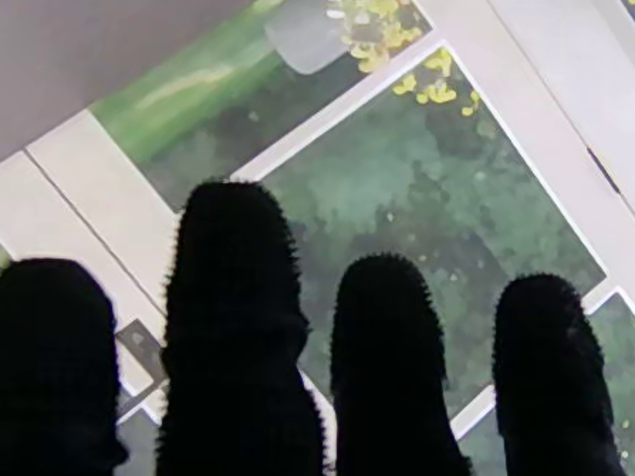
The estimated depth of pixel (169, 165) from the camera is 47 cm.
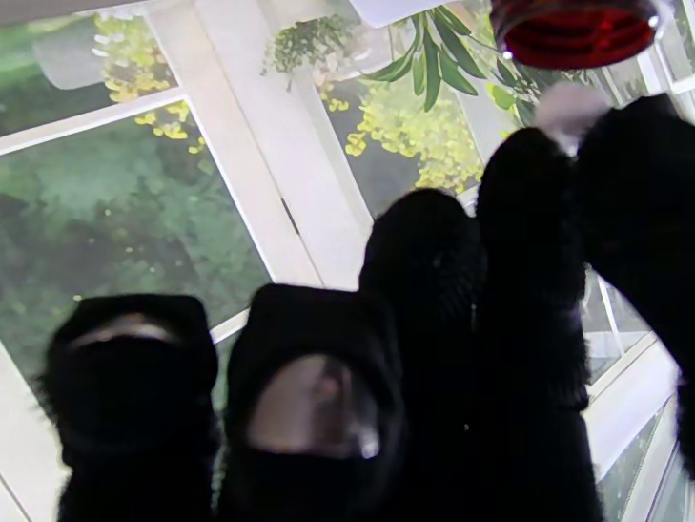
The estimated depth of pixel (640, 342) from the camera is 84 cm.
